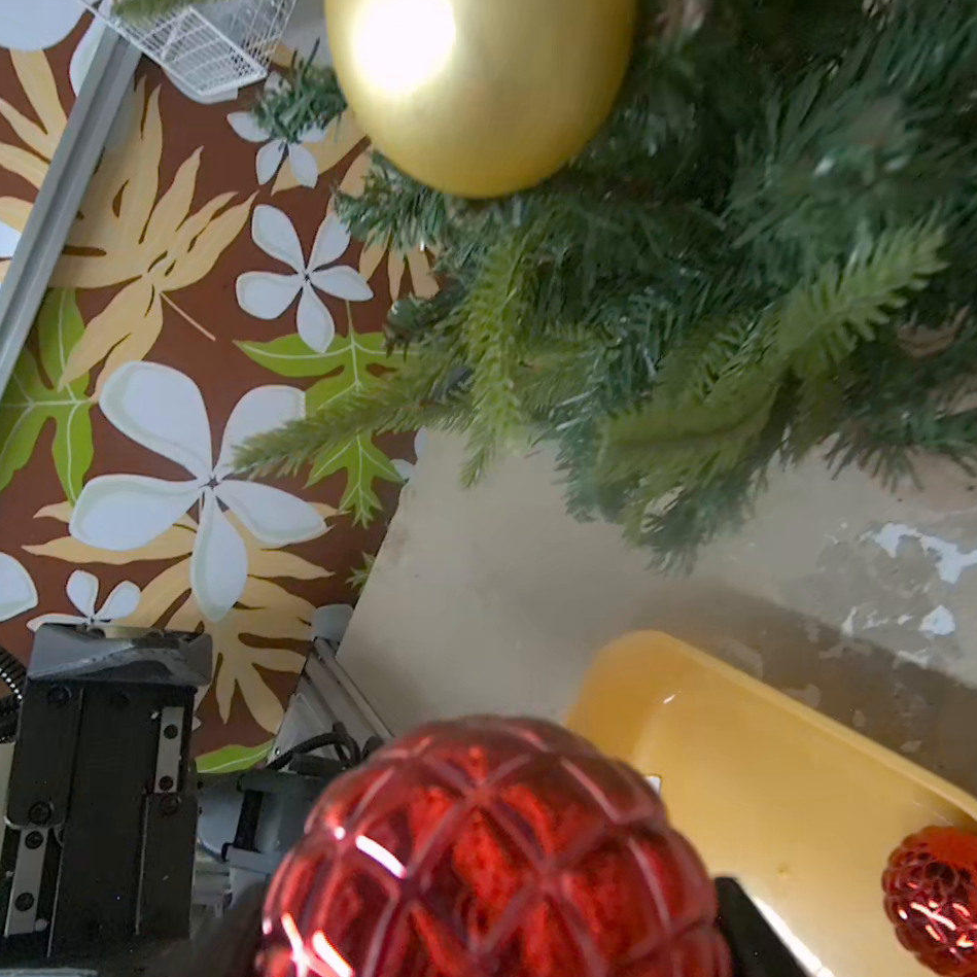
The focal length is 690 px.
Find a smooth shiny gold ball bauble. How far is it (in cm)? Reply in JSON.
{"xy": [481, 9], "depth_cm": 11.3}
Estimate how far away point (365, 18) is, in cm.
11.6
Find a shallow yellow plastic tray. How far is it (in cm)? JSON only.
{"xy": [790, 799], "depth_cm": 37.3}
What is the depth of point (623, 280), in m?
0.267
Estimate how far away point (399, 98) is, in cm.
12.1
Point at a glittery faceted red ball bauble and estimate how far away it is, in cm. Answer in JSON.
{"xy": [495, 962], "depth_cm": 6.4}
